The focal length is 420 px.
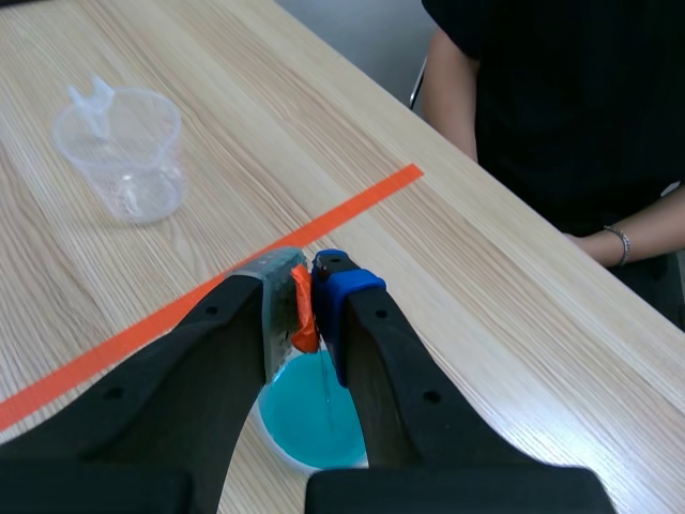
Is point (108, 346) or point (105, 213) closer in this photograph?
point (108, 346)

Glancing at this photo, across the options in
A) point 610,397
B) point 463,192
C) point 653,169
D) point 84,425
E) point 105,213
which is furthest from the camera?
point 653,169

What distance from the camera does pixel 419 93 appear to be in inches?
30.14

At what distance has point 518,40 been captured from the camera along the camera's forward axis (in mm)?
557

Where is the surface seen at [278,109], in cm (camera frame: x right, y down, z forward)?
(-8.1, -16.8, 48.5)

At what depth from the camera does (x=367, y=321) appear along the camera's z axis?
0.087m

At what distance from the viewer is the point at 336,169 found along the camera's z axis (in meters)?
0.446

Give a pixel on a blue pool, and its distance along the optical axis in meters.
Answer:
(305,418), 0.298 meters

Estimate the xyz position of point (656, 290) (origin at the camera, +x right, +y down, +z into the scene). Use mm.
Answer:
(467, 55, 627)

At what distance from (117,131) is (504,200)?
386 mm

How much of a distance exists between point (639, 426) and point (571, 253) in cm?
16.6

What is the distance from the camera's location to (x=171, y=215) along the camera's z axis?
0.392 m

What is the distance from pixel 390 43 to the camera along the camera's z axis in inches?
33.97

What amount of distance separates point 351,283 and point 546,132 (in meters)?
0.563

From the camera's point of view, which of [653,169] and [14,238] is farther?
[653,169]

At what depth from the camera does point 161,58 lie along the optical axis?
0.512 meters

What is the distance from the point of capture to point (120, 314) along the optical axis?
1.101 ft

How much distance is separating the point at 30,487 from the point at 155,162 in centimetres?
30.5
